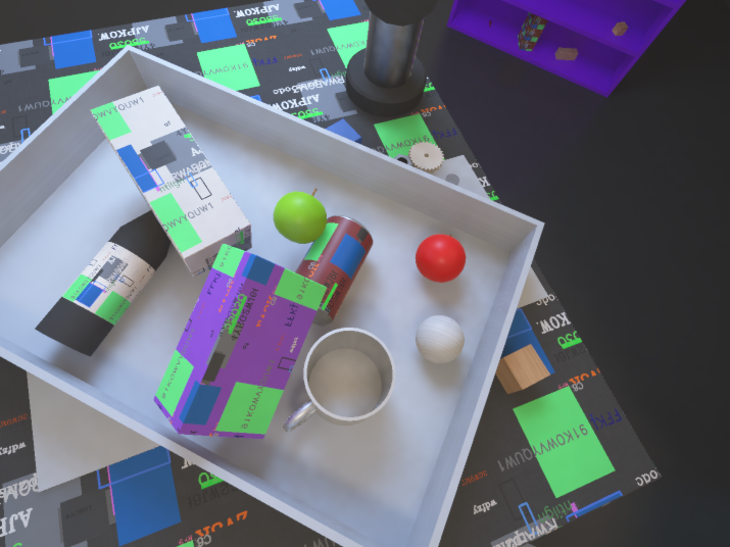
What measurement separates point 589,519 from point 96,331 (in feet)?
4.577

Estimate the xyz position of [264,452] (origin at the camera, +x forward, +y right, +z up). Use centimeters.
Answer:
(42.5, -10.8, -19.2)

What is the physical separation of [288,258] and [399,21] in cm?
32.7

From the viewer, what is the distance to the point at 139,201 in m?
0.531

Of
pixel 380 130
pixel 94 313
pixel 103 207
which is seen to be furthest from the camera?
pixel 380 130

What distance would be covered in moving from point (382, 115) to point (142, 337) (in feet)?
1.524

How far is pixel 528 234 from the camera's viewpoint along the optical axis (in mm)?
512

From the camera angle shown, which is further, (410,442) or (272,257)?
(272,257)

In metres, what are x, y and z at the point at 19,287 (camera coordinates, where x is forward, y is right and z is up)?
(0.468, -0.416, -0.016)

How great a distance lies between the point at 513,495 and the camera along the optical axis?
1.442 ft

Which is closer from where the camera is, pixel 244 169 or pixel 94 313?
pixel 94 313

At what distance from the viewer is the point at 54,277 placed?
47.7 cm

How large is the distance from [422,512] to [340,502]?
3.30 inches

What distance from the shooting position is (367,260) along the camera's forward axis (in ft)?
1.739

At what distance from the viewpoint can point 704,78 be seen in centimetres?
206.0

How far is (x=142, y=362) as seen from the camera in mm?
448

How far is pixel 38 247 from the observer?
49.0cm
